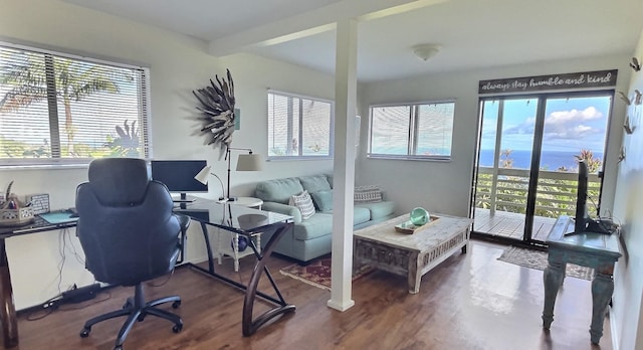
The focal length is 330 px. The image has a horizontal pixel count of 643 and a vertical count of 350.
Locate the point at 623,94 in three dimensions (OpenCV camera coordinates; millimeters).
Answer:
(3375, -904, 3691)

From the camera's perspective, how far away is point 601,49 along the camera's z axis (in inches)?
141

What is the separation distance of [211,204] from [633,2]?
3.69 metres

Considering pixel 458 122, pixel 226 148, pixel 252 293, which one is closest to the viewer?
pixel 252 293

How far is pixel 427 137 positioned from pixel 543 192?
1.75 metres

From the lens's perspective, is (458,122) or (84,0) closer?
(84,0)

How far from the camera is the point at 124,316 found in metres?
2.44

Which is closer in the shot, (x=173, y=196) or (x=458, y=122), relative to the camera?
(x=173, y=196)

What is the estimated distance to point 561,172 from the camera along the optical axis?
4312 millimetres

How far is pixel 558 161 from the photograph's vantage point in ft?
14.2

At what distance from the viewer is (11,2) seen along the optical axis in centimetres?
231

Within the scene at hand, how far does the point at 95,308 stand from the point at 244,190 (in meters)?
1.86

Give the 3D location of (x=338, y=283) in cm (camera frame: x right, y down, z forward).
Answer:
(13, 87, 266)

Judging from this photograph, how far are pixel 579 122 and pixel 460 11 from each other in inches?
106

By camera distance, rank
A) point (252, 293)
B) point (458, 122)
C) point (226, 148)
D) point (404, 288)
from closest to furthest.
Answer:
point (252, 293) → point (404, 288) → point (226, 148) → point (458, 122)

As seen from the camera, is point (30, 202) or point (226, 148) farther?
point (226, 148)

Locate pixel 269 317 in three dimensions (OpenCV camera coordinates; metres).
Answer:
(-0.38, 1.04, 2.42)

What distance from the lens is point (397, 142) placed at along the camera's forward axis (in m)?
5.61

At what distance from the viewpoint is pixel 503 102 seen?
4.61 meters

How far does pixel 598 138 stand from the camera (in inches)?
158

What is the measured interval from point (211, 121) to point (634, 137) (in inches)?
147

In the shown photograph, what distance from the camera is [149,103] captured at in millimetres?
3092

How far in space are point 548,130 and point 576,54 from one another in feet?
3.12
